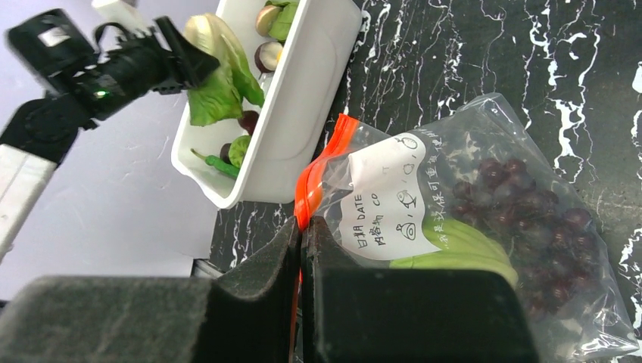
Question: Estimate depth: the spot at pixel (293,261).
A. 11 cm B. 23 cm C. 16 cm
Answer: A

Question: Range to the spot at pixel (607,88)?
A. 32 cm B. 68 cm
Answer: A

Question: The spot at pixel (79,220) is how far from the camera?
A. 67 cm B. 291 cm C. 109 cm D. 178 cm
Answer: A

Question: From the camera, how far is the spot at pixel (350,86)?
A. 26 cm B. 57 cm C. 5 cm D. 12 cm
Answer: B

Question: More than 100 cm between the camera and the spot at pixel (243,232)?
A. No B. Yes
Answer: A

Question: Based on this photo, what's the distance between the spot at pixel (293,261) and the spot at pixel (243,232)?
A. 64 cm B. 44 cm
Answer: A

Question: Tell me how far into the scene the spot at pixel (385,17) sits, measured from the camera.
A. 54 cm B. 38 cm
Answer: A

